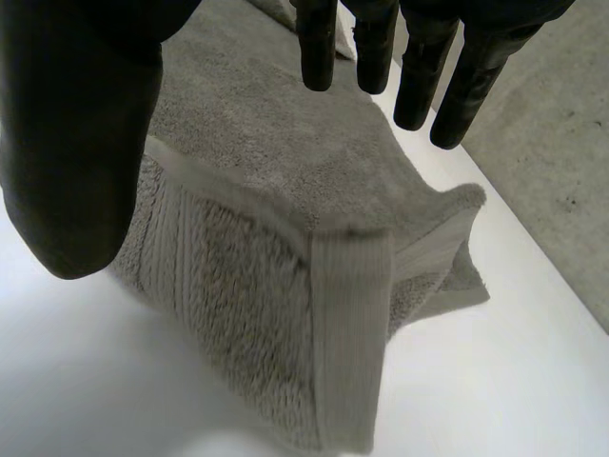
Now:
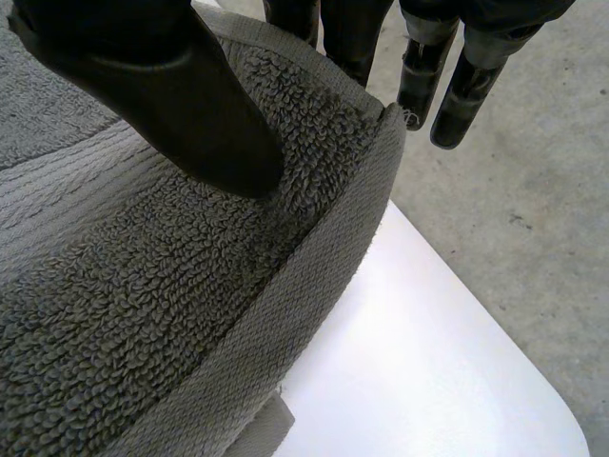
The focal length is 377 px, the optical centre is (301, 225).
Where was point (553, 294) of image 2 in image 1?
out of view
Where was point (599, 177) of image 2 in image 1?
out of view
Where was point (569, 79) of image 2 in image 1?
out of view
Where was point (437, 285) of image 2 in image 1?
[604, 363]
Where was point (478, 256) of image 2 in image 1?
out of view
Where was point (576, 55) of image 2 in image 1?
out of view
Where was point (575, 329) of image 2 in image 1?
out of view
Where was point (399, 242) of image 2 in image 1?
[566, 315]
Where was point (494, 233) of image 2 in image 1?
out of view
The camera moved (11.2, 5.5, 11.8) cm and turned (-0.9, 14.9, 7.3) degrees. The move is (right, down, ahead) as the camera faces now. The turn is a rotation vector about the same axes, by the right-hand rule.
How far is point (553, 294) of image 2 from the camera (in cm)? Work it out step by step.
In image 1: out of view, so can't triangulate
Depth by eye ≈ 46.3 cm
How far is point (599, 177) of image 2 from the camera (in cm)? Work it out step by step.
In image 1: out of view, so can't triangulate
Depth by eye ≈ 42.4 cm
